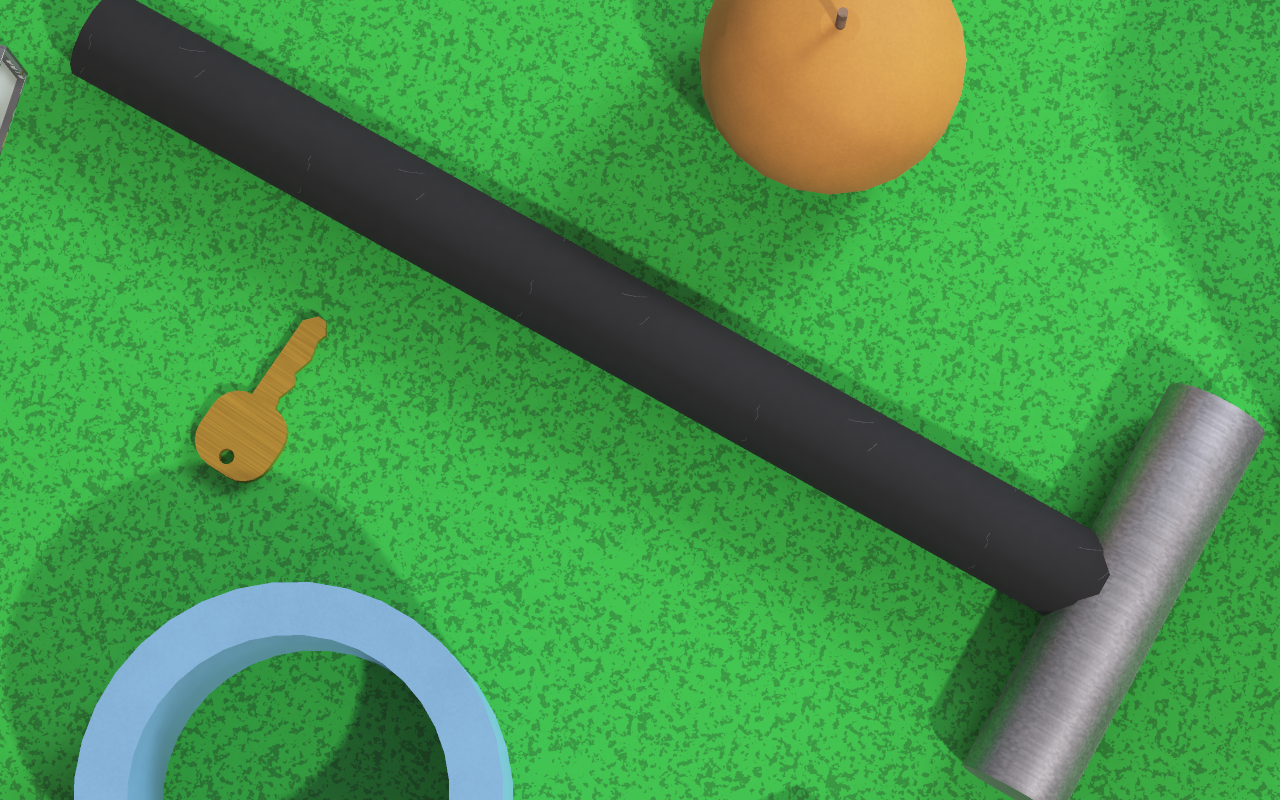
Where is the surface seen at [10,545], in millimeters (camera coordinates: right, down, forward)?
(-161, 37, 714)

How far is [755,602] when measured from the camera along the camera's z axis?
71.0cm

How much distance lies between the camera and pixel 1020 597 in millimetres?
694

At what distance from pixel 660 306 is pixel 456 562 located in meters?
0.084

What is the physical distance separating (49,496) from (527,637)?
12.8 centimetres

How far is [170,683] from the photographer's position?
66.0cm

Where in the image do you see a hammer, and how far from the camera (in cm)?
(745,392), 69.4 cm

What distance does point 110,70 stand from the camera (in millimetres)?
711

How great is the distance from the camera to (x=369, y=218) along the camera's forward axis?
0.706m

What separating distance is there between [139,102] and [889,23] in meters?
0.193

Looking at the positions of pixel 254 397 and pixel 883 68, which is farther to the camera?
pixel 254 397

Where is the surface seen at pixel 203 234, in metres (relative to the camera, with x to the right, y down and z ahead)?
(-0.114, -0.043, 0.727)

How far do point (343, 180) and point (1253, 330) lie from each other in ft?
0.779

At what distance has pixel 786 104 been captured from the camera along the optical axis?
67.5cm

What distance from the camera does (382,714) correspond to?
0.706 m

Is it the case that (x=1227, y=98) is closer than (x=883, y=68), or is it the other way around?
(x=883, y=68)

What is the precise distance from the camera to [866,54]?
672mm
